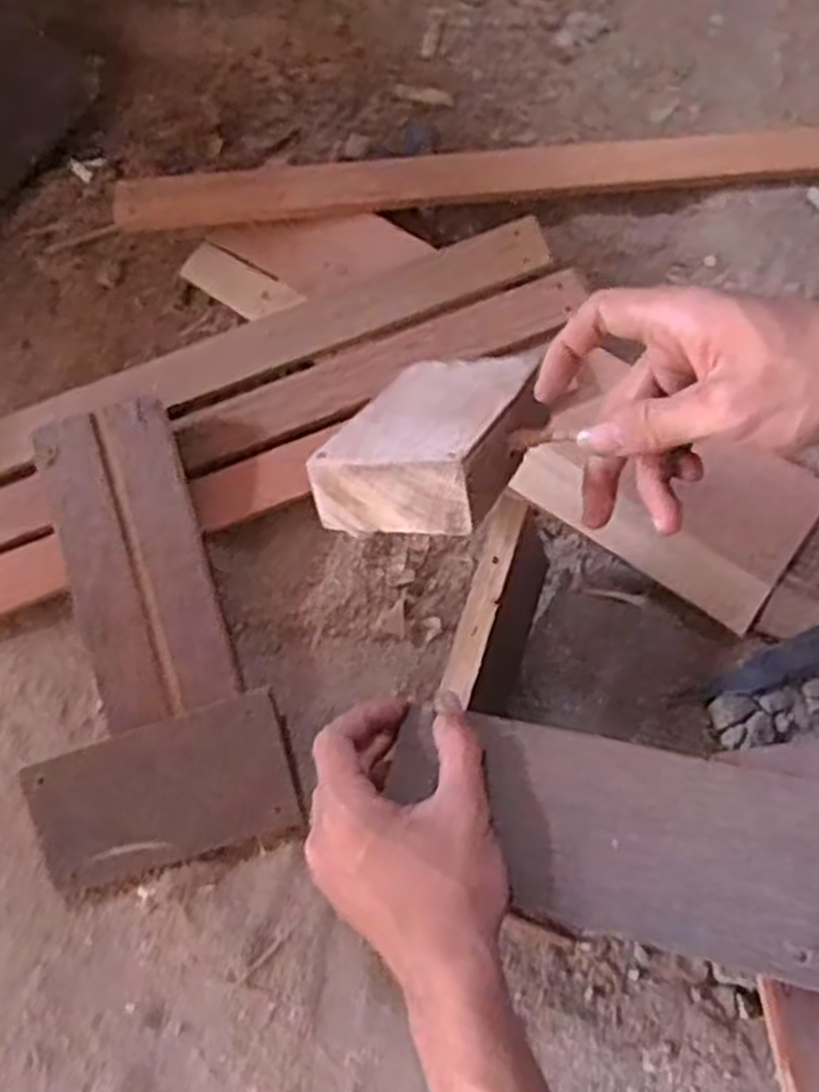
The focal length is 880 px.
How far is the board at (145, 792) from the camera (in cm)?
49.5
